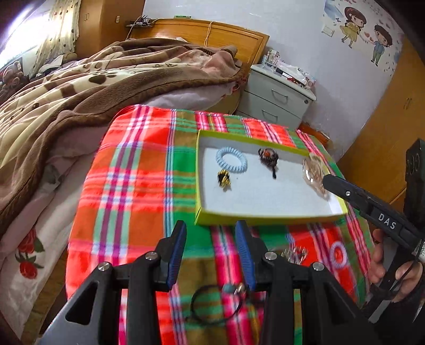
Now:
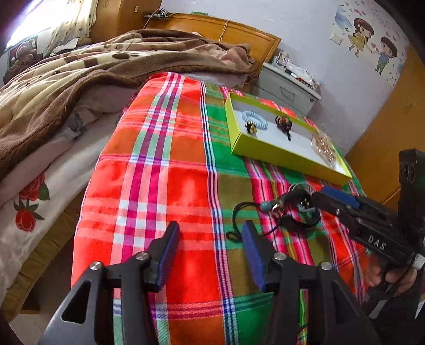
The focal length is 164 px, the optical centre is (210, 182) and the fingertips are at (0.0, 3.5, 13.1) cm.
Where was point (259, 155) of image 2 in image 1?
[228, 222]
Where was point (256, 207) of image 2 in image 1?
[219, 288]
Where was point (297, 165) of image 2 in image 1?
[278, 221]
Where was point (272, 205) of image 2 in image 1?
[235, 287]
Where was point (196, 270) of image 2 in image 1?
out of view
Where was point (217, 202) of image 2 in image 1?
[176, 289]
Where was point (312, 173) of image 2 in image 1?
[298, 222]
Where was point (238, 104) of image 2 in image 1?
[212, 141]
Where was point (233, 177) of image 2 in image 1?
[193, 260]
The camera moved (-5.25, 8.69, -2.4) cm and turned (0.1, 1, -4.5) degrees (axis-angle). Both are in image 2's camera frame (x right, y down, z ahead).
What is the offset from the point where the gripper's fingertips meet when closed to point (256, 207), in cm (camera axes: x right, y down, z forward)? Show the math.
In image 1: (219, 288)
Lens distortion: too large to triangulate
Estimated depth ≈ 17.3 cm
Right of the camera ≈ 5.1 cm
Down from the camera ≈ 2.7 cm
Offset = (right, down, depth) - fingertips = (5.1, 2.7, 17.3) - (0.0, 3.5, 13.1) = (5.1, -0.8, 4.2) cm
Between the fingers? no
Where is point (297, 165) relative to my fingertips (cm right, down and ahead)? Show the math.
In image 1: (278, 221)
Lens distortion: too large to triangulate
Estimated depth ≈ 22.5 cm
Right of the camera ≈ 13.5 cm
Down from the camera ≈ -2.7 cm
Offset = (right, down, depth) - fingertips = (13.5, -2.7, 22.5) - (0.0, 3.5, 13.1) = (13.5, -6.2, 9.4) cm
Between the fingers? no
